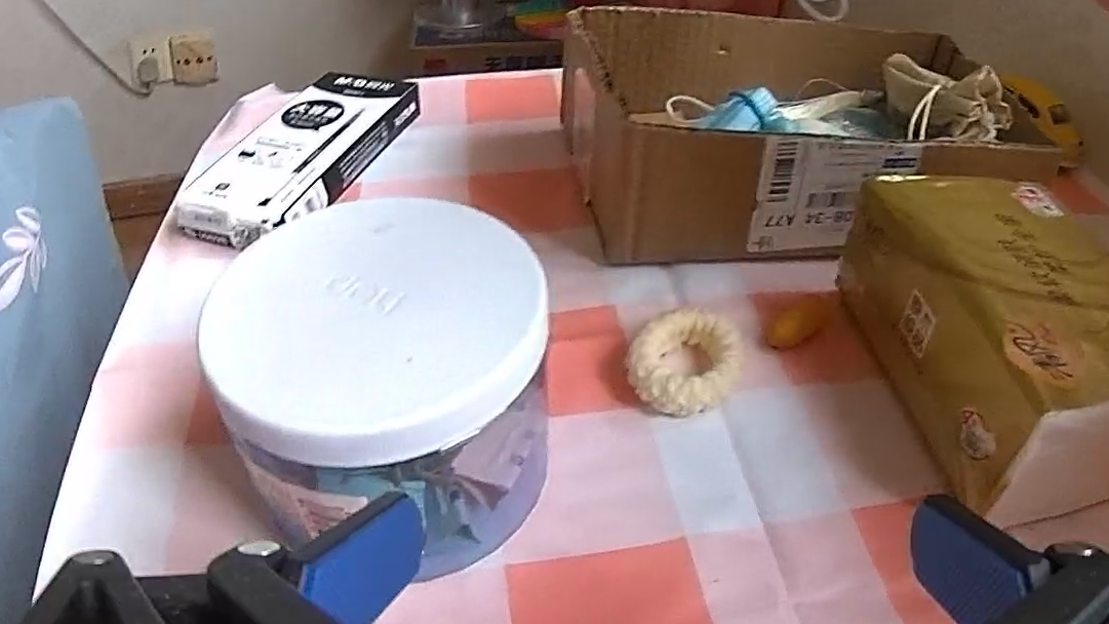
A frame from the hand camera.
Operator: How wide is the cream scrunchie at (672, 392), for grasping purposes? [centimetres] Leave out the unit.
Robot: 3.9
Operator: What distance is the cream scrunchie at (672, 392) from the camera at? [centimetres] Leave out the unit.
Robot: 25.6
Operator: What depth does the camera see the box at (290, 165) at? [centimetres] Leave out the unit.
Robot: 33.4
